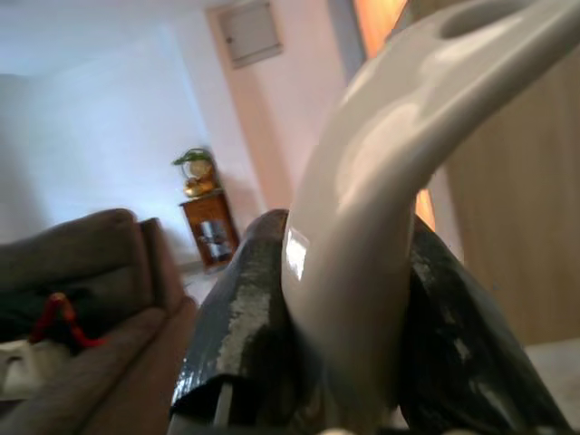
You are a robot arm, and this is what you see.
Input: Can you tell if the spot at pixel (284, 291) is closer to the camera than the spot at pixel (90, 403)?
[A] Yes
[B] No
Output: [A] Yes
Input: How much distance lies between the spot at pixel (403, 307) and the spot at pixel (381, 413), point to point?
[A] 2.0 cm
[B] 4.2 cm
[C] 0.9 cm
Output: [A] 2.0 cm
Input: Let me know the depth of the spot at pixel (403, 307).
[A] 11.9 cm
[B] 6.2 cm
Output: [B] 6.2 cm
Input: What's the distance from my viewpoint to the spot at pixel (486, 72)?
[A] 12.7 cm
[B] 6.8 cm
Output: [B] 6.8 cm
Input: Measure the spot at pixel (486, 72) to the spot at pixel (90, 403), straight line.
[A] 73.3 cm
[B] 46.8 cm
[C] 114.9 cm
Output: [C] 114.9 cm
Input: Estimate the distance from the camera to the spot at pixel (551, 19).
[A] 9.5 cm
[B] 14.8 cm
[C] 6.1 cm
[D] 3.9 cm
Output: [C] 6.1 cm
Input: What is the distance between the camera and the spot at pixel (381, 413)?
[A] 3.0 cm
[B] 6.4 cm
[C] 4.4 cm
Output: [B] 6.4 cm
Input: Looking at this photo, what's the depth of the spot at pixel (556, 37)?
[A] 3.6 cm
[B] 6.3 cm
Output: [B] 6.3 cm
